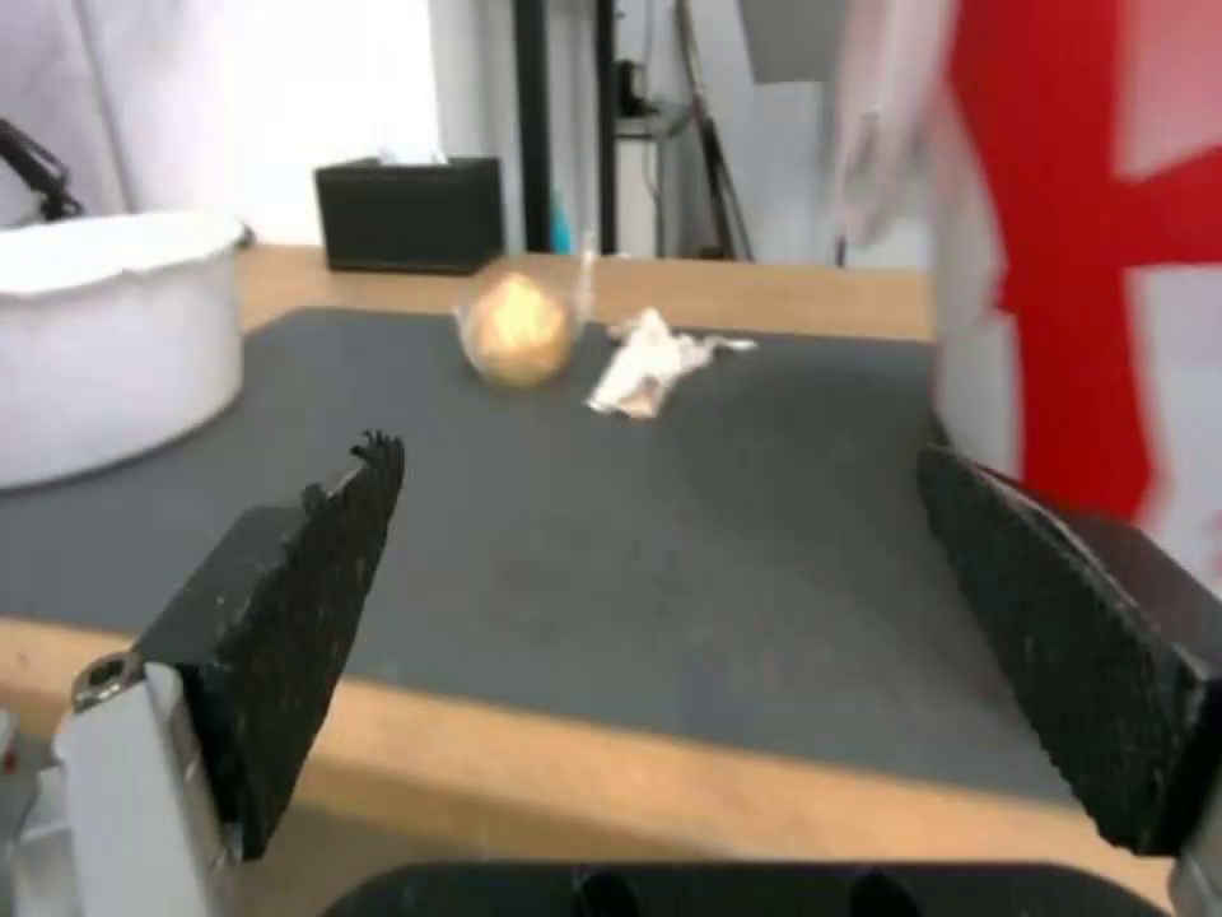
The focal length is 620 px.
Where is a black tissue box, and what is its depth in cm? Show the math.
Position in the image: (392, 218)
Edge pixels: (321, 215), (502, 215)
Size in pixels = 502 - 321 = 181 px
Real size ~ 22.4 cm
Depth = focal length * real size / size in pixels = 620 * 22.4 / 181 = 76.7 cm
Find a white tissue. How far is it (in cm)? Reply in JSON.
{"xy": [656, 358], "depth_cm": 47.6}
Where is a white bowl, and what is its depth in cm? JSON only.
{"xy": [121, 329], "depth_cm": 36.7}
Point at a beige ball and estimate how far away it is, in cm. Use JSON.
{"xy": [519, 333], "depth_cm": 47.1}
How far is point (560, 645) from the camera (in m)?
0.274
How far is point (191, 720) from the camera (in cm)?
7.0
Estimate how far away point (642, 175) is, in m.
1.845
